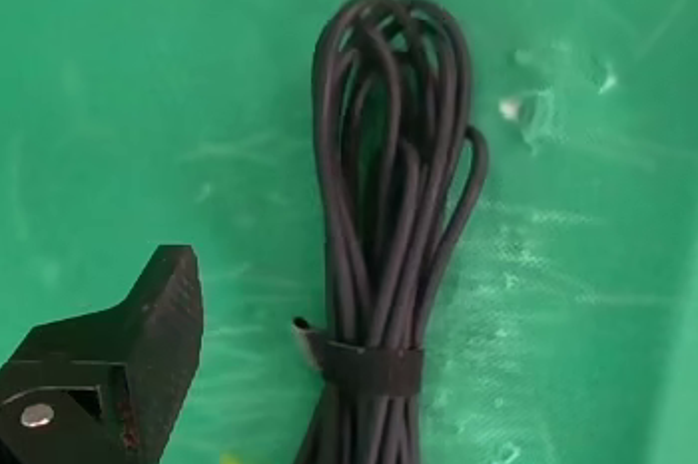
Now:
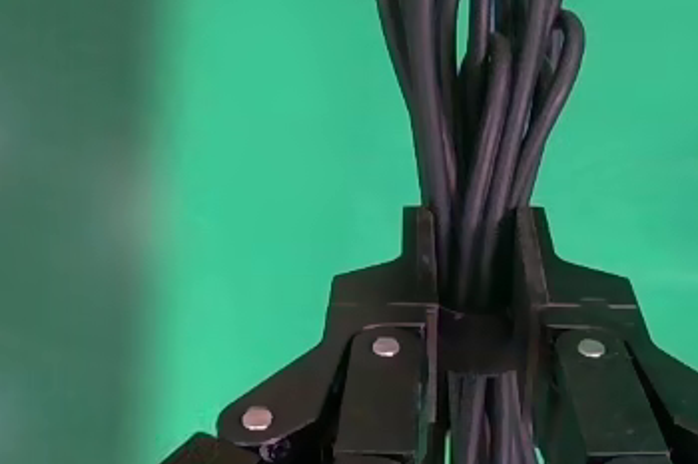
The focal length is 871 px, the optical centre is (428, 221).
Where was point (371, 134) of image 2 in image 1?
out of view
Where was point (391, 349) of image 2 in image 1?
on the gripper
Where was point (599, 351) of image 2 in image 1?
on the gripper
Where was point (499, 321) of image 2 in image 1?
moved
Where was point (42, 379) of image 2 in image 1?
out of view
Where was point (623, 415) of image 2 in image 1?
on the gripper
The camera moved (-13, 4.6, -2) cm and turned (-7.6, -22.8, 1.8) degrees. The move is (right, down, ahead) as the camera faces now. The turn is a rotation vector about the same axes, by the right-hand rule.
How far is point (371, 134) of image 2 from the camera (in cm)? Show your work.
Match in image 1: out of view, so can't triangulate
Depth ≈ 35.2 cm
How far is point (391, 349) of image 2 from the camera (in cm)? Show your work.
Match in image 1: it moves with the camera, so can't triangulate
Depth ≈ 12.0 cm
